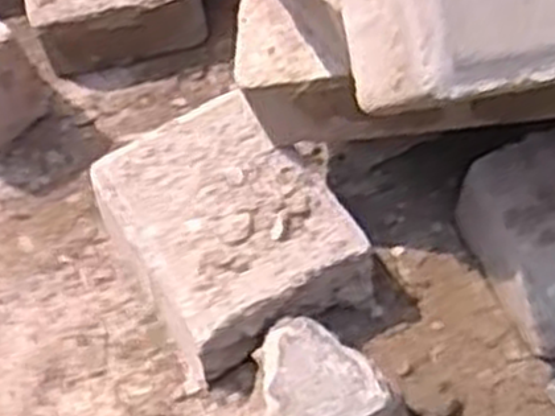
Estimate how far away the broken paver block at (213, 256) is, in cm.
58.0
